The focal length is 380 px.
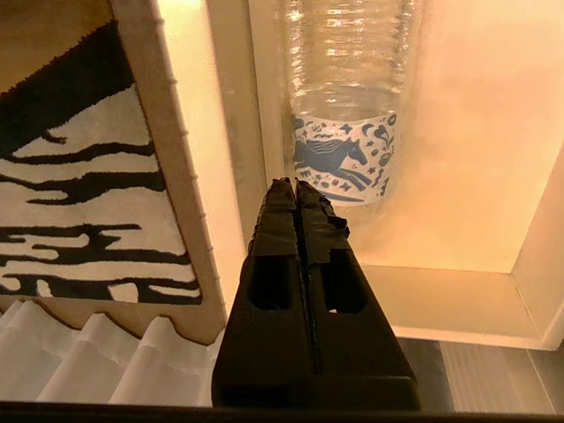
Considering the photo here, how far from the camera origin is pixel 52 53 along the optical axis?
55.9 cm

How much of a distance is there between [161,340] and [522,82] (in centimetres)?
88.7

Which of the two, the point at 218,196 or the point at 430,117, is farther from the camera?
the point at 430,117

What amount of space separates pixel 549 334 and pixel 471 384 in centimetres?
10.3

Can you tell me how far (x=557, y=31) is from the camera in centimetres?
22.4

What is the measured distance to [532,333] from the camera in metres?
0.284

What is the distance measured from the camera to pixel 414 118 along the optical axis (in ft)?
0.865

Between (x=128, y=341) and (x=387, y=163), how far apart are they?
3.062ft

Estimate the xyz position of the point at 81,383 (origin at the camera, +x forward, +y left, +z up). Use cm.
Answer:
(81.9, 45.1, -38.9)

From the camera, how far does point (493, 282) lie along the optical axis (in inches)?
12.72

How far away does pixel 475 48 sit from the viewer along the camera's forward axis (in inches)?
9.23

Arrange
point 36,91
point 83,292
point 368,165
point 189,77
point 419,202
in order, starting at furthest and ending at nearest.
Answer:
point 83,292 → point 36,91 → point 419,202 → point 368,165 → point 189,77

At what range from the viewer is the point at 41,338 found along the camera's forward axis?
926 millimetres

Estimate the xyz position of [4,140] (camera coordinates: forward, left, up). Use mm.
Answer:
(657, 509, 131)

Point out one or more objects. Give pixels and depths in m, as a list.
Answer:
- patterned rug [33,194]: 0.725 m

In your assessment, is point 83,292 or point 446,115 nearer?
point 446,115

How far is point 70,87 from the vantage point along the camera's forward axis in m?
0.588

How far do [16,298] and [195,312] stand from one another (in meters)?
0.487
